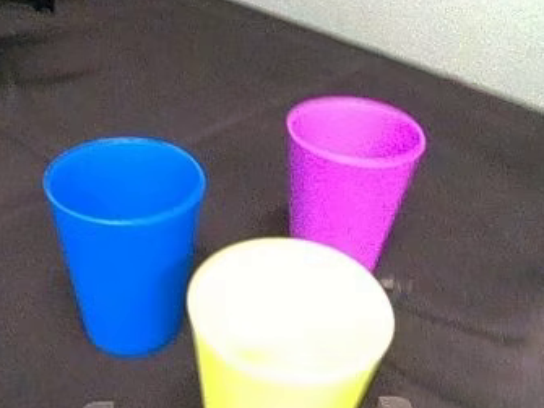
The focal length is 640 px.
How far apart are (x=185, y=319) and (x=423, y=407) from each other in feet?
0.37

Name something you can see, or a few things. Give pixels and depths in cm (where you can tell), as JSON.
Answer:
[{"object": "blue cup", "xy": [122, 239], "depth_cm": 23.2}, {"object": "green cup", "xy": [289, 360]}]

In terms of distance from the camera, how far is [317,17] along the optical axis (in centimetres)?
100.3

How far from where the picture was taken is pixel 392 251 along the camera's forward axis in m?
0.37

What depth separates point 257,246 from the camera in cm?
22.5

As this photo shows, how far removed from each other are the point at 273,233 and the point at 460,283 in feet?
0.34

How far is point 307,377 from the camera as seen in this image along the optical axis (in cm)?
17.5

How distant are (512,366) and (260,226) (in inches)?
5.93

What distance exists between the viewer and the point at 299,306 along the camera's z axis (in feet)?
0.75

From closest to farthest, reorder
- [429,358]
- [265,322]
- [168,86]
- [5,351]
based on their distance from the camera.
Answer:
[265,322], [5,351], [429,358], [168,86]

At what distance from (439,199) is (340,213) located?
137mm

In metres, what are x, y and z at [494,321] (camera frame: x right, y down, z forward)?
(0.109, 0.058, 0.325)

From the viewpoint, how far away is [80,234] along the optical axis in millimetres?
235

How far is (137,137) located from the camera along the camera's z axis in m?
0.45

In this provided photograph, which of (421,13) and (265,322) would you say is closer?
(265,322)

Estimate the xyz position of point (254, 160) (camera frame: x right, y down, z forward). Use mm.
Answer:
(-13, -30, 438)

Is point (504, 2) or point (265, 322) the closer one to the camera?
point (265, 322)

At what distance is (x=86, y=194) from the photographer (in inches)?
10.95
